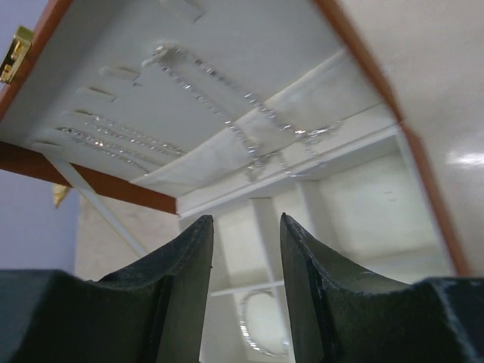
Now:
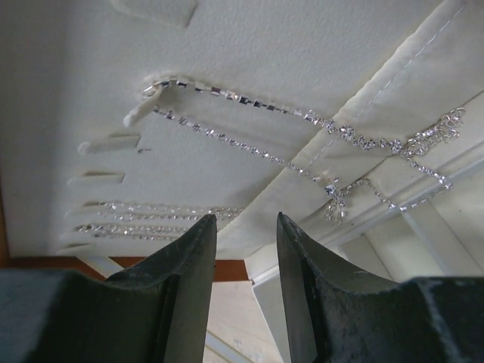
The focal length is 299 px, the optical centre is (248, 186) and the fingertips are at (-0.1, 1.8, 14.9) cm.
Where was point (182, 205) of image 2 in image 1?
[147, 134]
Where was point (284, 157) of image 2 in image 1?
[229, 119]
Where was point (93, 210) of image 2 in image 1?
[81, 117]
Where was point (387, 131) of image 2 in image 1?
[295, 122]
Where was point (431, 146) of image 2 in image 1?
[320, 139]
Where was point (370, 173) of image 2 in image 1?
[283, 149]
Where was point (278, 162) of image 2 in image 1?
[224, 121]
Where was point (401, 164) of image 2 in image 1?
[302, 147]
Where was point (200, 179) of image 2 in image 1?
[168, 117]
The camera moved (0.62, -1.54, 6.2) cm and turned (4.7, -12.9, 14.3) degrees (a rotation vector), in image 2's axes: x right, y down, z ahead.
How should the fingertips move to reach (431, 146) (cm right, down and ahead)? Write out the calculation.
Same point in image 1: (320, 139)
Lens distortion: small
With the camera's turn undone = (320, 139) rotated by (-4.7, 12.9, -14.3) degrees = (382, 135)
Parallax in x = 382 - 431 = -49 px
Pixels from centre = 382 - 248 = 134 px
Depth = (focal length × move right - pixels from centre × move ahead) / parallax = (299 × 0.62 - 134 × 6.2) / (-49) = (185.38 - 830.8) / (-49) = -645.42 / (-49) = 13.2 cm
Right of the camera = (x - centre x) × depth / focal length = (431 - 248) × 13.2 / 299 = 8.1 cm
Down from the camera = (y - centre y) × depth / focal length = (146 - 186) × 13.2 / 299 = -1.8 cm
From the fingertips = (right, down, depth) - fingertips = (8.1, -1.8, 13.2) - (-0.1, 1.8, 14.9) = (8.2, -3.6, -1.7) cm
Between the fingers? no
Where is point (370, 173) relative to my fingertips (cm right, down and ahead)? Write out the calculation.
Same point in image 1: (283, 149)
Lens distortion: small
With the camera's turn undone = (283, 149) rotated by (-4.7, 12.9, -14.3) degrees = (345, 156)
Parallax in x = 345 - 370 = -25 px
Pixels from centre = 345 - 248 = 97 px
Depth = (focal length × move right - pixels from centre × move ahead) / parallax = (299 × 0.62 - 97 × 6.2) / (-25) = (185.38 - 601.4) / (-25) = -416.02 / (-25) = 16.6 cm
Right of the camera = (x - centre x) × depth / focal length = (370 - 248) × 16.6 / 299 = 6.8 cm
Down from the camera = (y - centre y) × depth / focal length = (173 - 186) × 16.6 / 299 = -0.7 cm
From the fingertips = (right, down, depth) - fingertips = (6.8, -0.7, 16.6) - (-0.1, 1.8, 14.9) = (6.9, -2.5, 1.7) cm
Between the fingers? no
